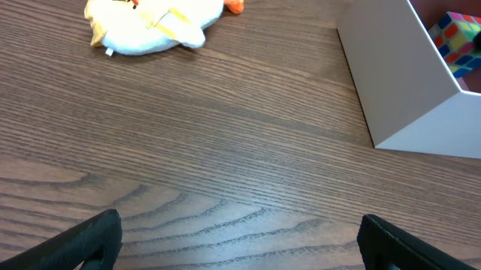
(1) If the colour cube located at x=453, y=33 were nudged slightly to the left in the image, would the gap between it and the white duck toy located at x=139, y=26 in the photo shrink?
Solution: yes
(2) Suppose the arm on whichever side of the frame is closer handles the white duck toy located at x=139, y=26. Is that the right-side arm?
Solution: no
